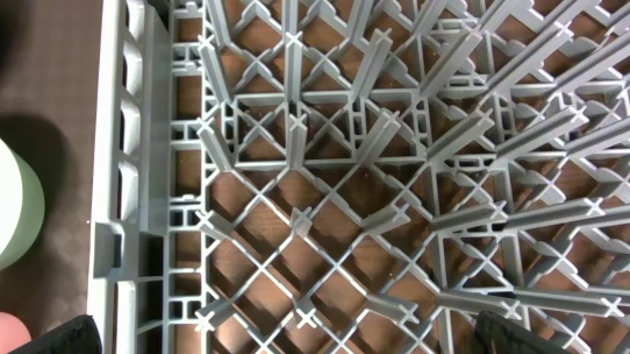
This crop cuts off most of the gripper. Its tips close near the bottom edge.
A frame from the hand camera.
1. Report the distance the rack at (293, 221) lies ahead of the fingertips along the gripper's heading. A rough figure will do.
17 cm
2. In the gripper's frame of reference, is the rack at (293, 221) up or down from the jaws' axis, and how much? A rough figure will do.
Down by 5 cm
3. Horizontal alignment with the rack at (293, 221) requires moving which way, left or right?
Right
